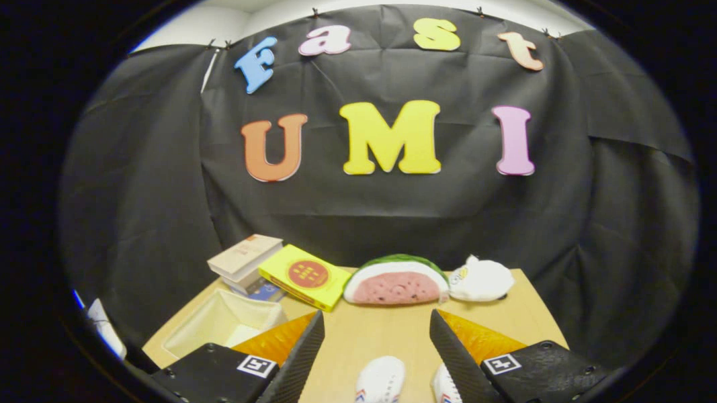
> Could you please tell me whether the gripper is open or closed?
The gripper is open.
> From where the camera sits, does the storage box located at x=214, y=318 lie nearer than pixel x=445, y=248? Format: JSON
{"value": true}
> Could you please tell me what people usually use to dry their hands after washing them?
A towel
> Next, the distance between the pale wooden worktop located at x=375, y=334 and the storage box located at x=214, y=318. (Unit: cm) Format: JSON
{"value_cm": 40.5}
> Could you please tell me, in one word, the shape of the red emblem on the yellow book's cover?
Round
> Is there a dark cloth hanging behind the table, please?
Yes, a black cloth hangs behind the table.
